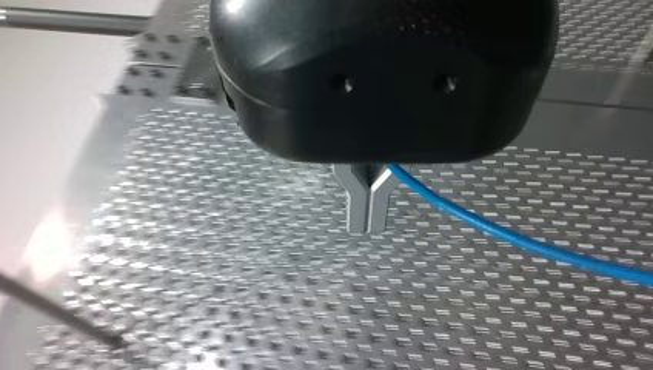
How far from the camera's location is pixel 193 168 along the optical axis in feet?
1.586

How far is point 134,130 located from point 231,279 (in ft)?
0.715

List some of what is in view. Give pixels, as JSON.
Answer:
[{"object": "blue cable", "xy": [509, 235]}]

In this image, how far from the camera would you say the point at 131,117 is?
525mm

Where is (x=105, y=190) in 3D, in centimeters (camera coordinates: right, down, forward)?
(-23.0, -0.9, 47.6)

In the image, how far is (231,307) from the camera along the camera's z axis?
0.404 metres

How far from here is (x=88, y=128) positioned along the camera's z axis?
0.586 m

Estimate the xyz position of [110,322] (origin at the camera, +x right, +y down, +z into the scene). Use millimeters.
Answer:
(-191, 106, 404)

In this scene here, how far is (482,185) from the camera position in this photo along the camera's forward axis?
450 mm

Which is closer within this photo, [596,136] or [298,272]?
[298,272]

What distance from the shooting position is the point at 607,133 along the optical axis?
1.550ft

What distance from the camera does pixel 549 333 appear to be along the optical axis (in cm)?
37.5

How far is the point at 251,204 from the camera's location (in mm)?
457

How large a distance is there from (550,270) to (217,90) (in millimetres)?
391

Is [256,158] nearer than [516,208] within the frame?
No

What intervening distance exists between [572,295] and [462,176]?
0.464ft

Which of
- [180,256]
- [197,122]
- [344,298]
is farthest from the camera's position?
[197,122]

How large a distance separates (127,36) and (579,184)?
1.992 feet
